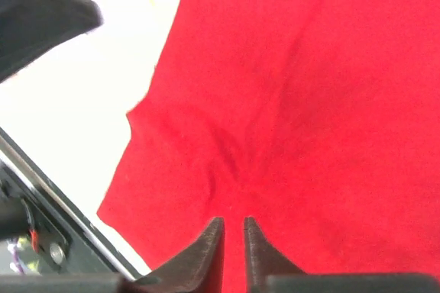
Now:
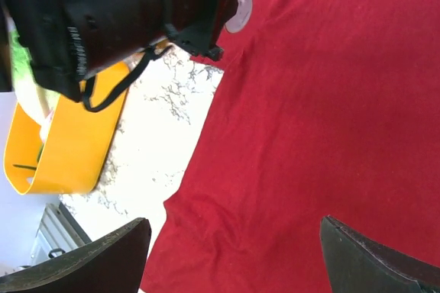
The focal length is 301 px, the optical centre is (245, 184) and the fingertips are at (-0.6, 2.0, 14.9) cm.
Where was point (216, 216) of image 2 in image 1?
[209, 139]
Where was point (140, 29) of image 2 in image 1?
out of view
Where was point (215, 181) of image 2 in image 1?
[205, 85]
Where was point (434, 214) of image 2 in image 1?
out of view
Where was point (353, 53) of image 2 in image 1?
out of view
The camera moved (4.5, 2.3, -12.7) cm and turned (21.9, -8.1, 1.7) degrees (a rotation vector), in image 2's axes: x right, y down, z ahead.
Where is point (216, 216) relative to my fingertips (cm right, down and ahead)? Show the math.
Match in image 1: (209, 139)
Lens distortion: small
With the camera's turn undone = (209, 139) rotated by (-21.9, 8.1, -1.7) degrees = (252, 256)
Parallax in y = 256 - 216 = 40 px
Pixels from centre = 256 - 184 = 72 px
Depth = (focal length * move down - pixels from centre * move ahead) / parallax = (301 * 2.3 - 72 * (-12.7)) / 40 = (692.3 - (-914.4)) / 40 = 1606.7 / 40 = 40.2 cm
Right of the camera = (x - centre x) * depth / focal length = (216 - 245) * 40.2 / 301 = -3.9 cm
Down from the camera = (y - centre y) * depth / focal length = (216 - 184) * 40.2 / 301 = 4.3 cm
From the fingertips = (right, down, depth) - fingertips = (-3.9, 4.3, 40.2) - (-0.6, 2.0, 14.9) = (-3.3, 2.3, 25.3) cm
Between the fingers? no
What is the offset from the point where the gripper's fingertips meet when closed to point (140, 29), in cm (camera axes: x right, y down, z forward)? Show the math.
Match in image 1: out of view, so can't triangulate
Estimated depth ~ 16.5 cm
Right of the camera ~ -5.9 cm
Down from the camera ~ -8.6 cm
From the fingertips = (right, down, depth) - fingertips = (-5.9, -8.6, 16.5) - (-0.6, 2.0, 14.9) = (-5.3, -10.6, 1.6) cm
Between the fingers? no
